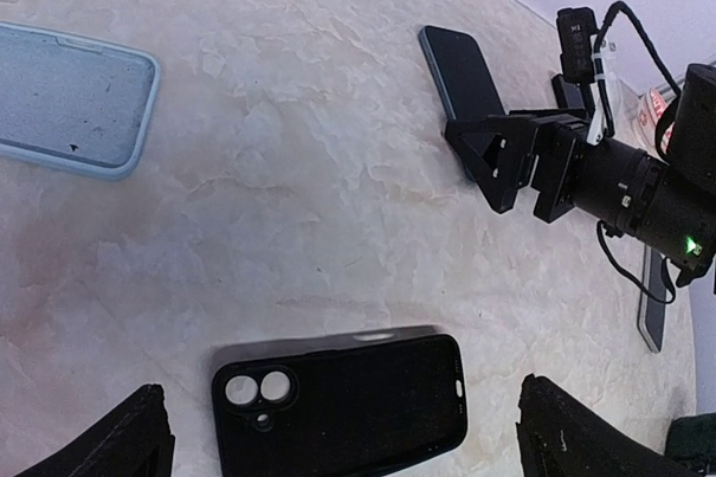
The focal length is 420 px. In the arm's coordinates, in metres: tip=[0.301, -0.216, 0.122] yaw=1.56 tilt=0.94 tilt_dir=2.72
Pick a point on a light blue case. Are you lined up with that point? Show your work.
Light blue case: at (59, 101)
Spot straight below the gripper: (232, 384)
Error right in the image ≈ -0.109 m
Error up in the image ≈ 0.135 m
Image right, in the arm's axes = (cos(yaw), sin(yaw)) = (cos(1.56), sin(1.56)) = (0.011, 1.000)
Image up, in the arm's axes = (-sin(yaw), cos(yaw)) = (-1.000, 0.011)
Move = error right × image right + error up × image up = -0.109 × (0.011, 1.000) + 0.135 × (-1.000, 0.011) = (-0.136, -0.108) m
Goal = tip + move = (0.301, -0.216) + (-0.136, -0.108) = (0.165, -0.324) m
Distance to move = √((-0.136)² + (-0.108)²) = 0.174 m
Lined up (within 0.02 m)? 0.174 ≥ 0.02, so no
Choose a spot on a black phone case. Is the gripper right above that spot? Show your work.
Black phone case: at (367, 412)
Spot straight below the gripper: (232, 384)
Error right in the image ≈ 0.075 m
Error up in the image ≈ -0.018 m
Image right, in the arm's axes = (cos(yaw), sin(yaw)) = (cos(1.56), sin(1.56)) = (0.011, 1.000)
Image up, in the arm's axes = (-sin(yaw), cos(yaw)) = (-1.000, 0.011)
Move = error right × image right + error up × image up = 0.075 × (0.011, 1.000) + (-0.018) × (-1.000, 0.011) = (0.019, 0.075) m
Goal = tip + move = (0.301, -0.216) + (0.019, 0.075) = (0.320, -0.141) m
Distance to move = √(0.019² + 0.075²) = 0.077 m
Lined up (within 0.02 m)? 0.077 ≥ 0.02, so no
